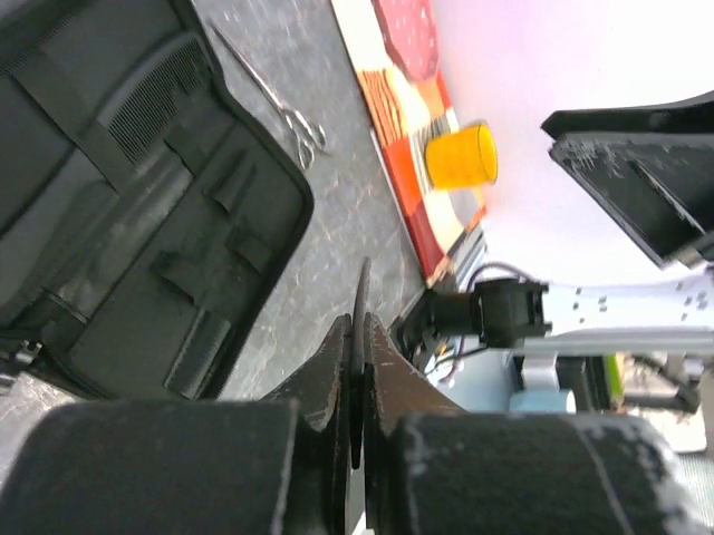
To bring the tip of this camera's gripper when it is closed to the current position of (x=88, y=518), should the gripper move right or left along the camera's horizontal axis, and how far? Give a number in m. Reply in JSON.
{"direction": "left", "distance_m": 0.017}

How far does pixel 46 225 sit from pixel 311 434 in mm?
226

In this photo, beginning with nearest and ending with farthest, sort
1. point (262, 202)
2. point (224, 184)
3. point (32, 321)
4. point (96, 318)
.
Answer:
point (32, 321) → point (96, 318) → point (224, 184) → point (262, 202)

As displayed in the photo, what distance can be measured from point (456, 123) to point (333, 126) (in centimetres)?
39.0

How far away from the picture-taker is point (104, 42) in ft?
0.750

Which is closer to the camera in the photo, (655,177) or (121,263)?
(655,177)

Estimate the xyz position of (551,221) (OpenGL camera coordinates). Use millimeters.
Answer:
(351, 90, -812)

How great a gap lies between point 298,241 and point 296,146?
11.3 centimetres

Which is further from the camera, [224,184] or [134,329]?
[224,184]

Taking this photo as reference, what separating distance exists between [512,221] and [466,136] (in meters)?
0.278

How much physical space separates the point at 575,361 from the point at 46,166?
0.895 meters

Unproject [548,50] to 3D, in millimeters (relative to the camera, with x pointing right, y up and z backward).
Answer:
(281, 333, -658)

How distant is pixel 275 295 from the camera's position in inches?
14.36

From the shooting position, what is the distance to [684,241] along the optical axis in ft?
0.704

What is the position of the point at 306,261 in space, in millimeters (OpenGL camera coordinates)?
(-53, 7, -404)

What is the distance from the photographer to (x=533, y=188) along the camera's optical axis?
2.590 feet

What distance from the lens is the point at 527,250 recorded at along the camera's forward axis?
0.863 meters

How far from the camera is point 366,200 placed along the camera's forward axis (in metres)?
0.505

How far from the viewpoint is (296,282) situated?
0.388 metres

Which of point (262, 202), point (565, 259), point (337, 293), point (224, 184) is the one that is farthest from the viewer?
point (565, 259)

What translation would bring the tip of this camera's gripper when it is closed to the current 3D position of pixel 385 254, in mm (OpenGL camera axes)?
(28, 36, -378)

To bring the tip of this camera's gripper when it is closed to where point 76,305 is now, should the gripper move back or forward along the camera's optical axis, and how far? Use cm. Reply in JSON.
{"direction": "forward", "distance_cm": 7.7}

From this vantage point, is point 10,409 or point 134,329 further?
point 134,329

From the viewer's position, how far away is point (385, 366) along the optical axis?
0.099 m

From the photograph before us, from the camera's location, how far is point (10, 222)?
0.195 metres

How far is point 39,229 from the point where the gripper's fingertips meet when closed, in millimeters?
168

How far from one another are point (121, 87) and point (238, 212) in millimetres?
107
